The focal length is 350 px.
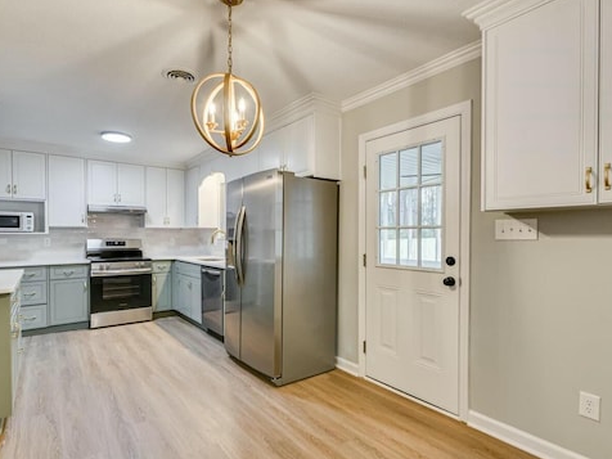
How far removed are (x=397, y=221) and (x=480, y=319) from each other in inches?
35.1

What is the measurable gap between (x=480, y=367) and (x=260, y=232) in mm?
1871

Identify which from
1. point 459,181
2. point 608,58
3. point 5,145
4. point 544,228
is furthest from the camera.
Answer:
point 5,145

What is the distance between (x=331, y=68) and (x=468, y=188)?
1.26m

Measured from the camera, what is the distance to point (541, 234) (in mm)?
2003

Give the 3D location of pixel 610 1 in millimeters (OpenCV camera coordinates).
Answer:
(1261, -944, 1553)

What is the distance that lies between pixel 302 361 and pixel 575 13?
2.74 m

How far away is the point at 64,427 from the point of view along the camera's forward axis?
7.01 feet

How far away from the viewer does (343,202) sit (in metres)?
3.21

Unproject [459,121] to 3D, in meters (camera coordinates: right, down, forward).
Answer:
(1.00, -0.70, 2.38)

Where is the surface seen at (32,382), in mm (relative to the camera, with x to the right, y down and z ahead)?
(-2224, 1245, 2759)

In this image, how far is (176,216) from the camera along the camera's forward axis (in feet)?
18.2

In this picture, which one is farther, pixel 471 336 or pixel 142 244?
pixel 142 244

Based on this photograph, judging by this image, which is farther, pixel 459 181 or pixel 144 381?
pixel 144 381

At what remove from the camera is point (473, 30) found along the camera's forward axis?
211cm

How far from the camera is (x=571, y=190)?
1.65 meters

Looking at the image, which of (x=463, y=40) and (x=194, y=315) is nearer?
(x=463, y=40)

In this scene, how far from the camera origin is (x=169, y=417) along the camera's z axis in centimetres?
230

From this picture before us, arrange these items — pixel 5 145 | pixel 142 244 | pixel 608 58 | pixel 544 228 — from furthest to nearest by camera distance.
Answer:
pixel 142 244 > pixel 5 145 > pixel 544 228 > pixel 608 58

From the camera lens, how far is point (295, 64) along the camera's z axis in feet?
8.20

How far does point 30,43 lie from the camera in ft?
7.07

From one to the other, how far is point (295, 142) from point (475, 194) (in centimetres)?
163

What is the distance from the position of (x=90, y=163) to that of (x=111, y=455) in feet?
13.3
